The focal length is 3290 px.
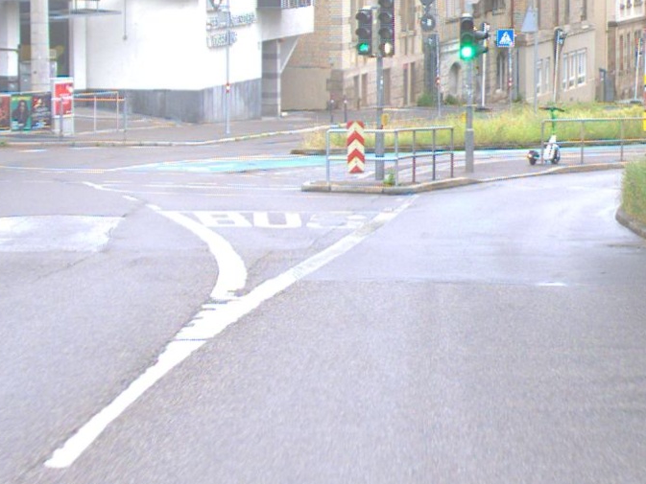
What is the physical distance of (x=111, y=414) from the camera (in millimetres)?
17294

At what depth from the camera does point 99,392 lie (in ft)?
60.4

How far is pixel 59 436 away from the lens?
632 inches

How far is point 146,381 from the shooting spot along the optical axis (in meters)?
19.2
